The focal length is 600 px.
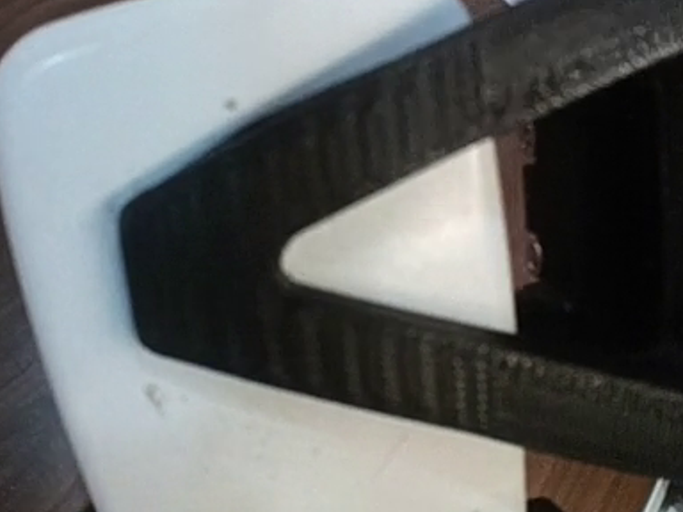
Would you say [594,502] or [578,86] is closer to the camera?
[578,86]

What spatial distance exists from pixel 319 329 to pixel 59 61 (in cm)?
3.5

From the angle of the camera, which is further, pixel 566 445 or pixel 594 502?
pixel 594 502

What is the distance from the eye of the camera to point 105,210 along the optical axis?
5.4 centimetres

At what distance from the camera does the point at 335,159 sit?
0.049m

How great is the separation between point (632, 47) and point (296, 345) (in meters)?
0.039

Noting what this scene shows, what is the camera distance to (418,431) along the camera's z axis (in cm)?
6.5

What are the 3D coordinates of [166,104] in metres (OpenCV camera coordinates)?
(-0.016, -0.014, 0.053)

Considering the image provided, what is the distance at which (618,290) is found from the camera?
7.2cm

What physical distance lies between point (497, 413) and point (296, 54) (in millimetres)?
38

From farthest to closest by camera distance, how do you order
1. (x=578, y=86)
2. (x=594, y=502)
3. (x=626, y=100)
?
(x=594, y=502), (x=626, y=100), (x=578, y=86)

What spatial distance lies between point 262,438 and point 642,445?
39 mm

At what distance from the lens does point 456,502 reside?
0.068m

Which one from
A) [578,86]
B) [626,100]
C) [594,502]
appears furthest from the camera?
[594,502]

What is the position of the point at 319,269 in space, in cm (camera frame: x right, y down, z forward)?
(-0.2, 0.1, 5.5)

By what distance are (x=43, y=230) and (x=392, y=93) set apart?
0.036m

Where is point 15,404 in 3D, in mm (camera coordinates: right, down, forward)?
(-139, 66, 226)

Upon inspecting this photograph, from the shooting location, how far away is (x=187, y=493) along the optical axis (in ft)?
0.203

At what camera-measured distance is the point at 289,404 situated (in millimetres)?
61

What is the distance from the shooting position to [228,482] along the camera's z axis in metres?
0.062

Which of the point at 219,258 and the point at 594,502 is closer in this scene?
the point at 219,258

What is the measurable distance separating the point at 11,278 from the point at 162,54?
23.8 centimetres

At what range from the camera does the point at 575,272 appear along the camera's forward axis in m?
0.077
